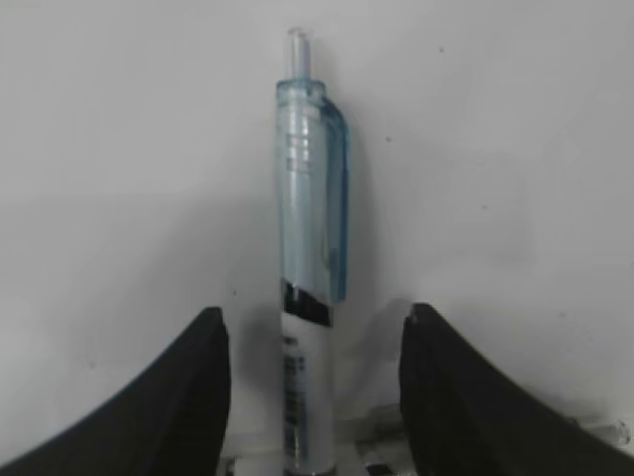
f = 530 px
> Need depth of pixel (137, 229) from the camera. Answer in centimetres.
12.6
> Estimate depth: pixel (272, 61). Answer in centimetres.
11.9
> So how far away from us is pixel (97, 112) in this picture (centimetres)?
12.1
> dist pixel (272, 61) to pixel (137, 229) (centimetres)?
5.1
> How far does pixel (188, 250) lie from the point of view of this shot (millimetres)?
127
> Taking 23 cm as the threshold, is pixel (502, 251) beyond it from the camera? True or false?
False
